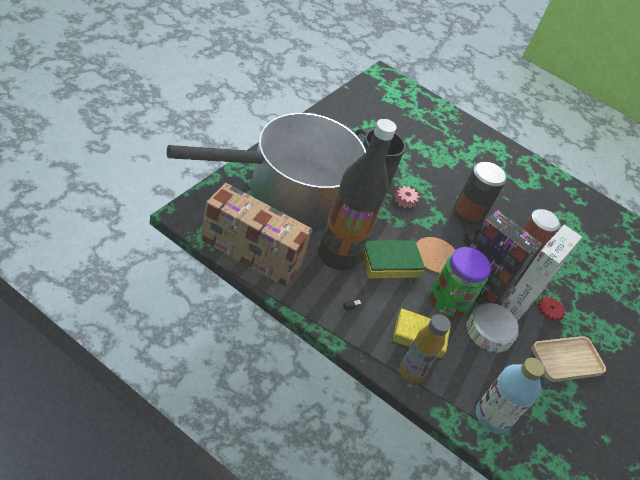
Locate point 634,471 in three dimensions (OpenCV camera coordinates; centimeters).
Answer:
(49.5, 36.4, 111.6)

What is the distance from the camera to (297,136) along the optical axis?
54.28 inches

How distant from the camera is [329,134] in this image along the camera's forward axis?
136.9cm

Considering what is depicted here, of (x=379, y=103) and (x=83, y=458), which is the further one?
(x=379, y=103)

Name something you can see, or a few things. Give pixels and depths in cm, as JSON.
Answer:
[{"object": "can", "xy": [479, 193], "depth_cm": 134.3}, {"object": "box", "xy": [255, 233], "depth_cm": 115.3}]

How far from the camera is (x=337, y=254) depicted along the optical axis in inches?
48.28

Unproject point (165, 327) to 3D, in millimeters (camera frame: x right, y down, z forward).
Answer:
(-402, 228, 1845)

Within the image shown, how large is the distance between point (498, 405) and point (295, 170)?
600 millimetres

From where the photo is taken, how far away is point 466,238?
1370 millimetres

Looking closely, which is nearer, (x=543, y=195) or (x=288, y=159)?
(x=288, y=159)

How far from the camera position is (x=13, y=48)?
245.5 centimetres

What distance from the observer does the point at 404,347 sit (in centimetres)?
117.2

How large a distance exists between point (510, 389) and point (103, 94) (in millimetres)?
1842

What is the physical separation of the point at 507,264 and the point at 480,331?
0.121 meters

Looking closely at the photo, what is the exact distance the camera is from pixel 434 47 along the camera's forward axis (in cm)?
309.0

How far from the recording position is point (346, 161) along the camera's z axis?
137.5cm

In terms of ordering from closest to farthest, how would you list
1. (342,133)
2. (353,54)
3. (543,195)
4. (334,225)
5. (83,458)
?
1. (83,458)
2. (334,225)
3. (342,133)
4. (543,195)
5. (353,54)

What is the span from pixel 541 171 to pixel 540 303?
16.00 inches
